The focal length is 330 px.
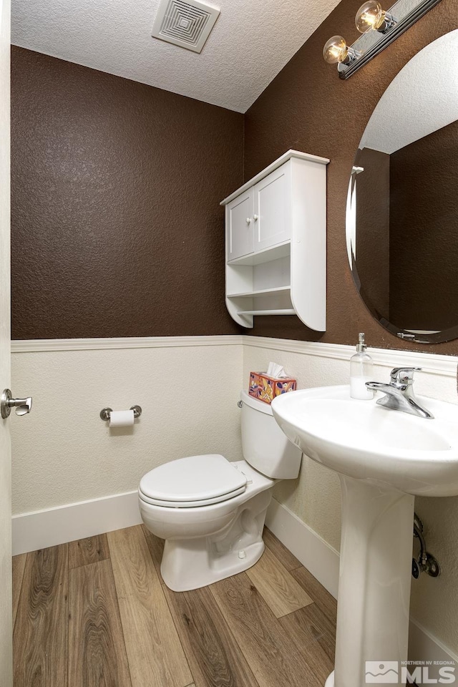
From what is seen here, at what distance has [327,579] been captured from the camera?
1396 mm

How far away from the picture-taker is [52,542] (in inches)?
66.8

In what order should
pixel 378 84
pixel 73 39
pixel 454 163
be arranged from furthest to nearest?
pixel 73 39 → pixel 378 84 → pixel 454 163

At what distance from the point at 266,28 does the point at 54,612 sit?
8.54 ft

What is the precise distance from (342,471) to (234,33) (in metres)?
1.88

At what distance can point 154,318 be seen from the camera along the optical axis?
1907mm

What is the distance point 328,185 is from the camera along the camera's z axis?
1417mm

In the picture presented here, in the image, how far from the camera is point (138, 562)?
1.57 meters

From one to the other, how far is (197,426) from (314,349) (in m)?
0.92

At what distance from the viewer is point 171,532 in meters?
1.31

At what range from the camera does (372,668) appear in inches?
34.3

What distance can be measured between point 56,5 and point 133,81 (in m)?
0.48

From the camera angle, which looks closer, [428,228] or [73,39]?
[428,228]

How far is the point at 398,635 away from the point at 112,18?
246cm

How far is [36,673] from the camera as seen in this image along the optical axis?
1072 millimetres

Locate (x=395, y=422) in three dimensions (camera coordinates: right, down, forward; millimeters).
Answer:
(472, 224, 948)

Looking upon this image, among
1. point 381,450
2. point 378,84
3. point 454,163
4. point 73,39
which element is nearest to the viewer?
point 381,450

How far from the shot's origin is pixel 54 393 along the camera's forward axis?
171cm

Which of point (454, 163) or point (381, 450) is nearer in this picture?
point (381, 450)

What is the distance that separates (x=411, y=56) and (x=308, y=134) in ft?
1.64

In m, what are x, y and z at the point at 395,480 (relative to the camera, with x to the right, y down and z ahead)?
(0.32, 0.26, 0.64)

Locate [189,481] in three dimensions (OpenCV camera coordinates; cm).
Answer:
(-17, 59, 142)

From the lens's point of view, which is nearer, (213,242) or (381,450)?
(381,450)
